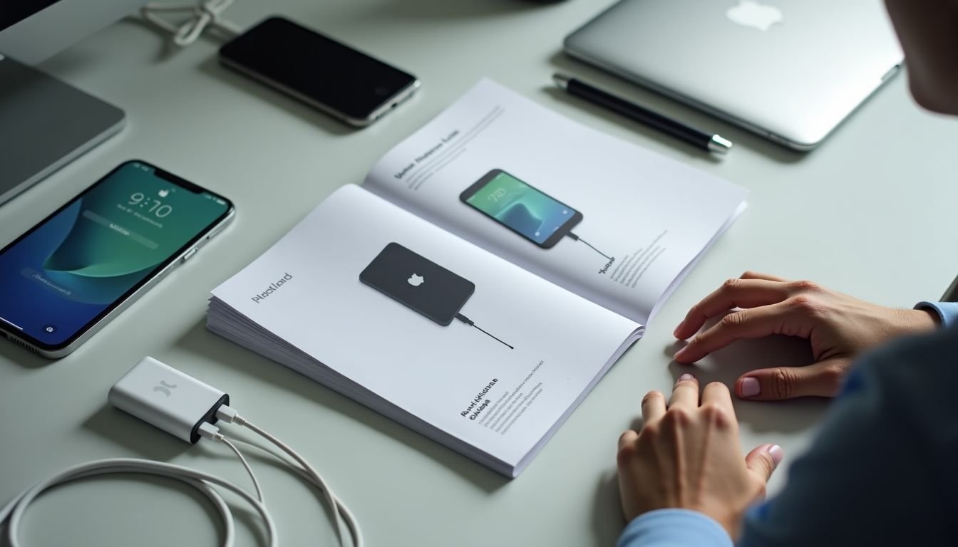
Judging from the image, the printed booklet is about 37 centimetres long.
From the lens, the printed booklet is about 95 centimetres away.
